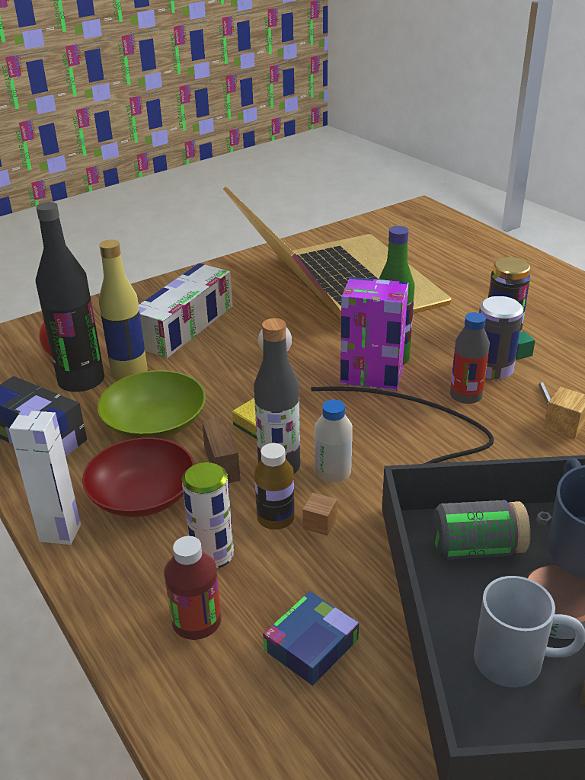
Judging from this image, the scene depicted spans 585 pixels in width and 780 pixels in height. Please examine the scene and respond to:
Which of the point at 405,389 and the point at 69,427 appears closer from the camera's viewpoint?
the point at 69,427

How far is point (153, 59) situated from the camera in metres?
3.998

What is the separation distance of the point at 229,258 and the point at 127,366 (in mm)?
461

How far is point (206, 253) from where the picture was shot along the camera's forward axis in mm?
3523

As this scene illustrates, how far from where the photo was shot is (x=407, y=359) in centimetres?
140.9

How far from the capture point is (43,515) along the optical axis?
1.056 m

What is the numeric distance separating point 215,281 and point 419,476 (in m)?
0.596

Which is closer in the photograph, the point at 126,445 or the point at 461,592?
the point at 461,592

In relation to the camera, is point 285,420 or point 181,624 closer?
point 181,624

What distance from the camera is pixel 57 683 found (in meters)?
1.826

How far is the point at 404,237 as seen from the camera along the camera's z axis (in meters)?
1.284

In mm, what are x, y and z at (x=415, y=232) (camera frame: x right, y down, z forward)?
(265, -339, 1822)

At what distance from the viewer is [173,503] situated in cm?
109.9

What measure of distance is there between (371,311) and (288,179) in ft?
10.010

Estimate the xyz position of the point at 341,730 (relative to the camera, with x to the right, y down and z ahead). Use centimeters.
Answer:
(5.0, 34.6, 86.0)

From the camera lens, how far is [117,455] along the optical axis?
1.185 metres

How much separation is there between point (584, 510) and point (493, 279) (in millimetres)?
531

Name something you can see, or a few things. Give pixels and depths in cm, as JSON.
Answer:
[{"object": "bowl", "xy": [151, 404], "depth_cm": 132.0}, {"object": "bottle", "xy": [470, 360], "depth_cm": 126.7}]
